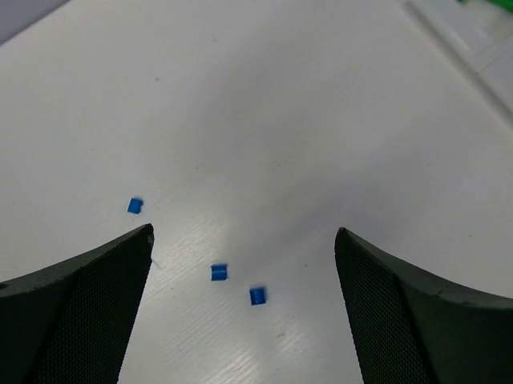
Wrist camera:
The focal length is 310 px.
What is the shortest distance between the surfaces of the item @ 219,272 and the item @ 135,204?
About 97 millimetres.

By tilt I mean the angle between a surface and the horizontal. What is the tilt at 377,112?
About 0°.

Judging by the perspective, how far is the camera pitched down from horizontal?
About 83°.

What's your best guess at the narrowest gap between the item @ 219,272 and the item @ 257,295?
About 27 millimetres.

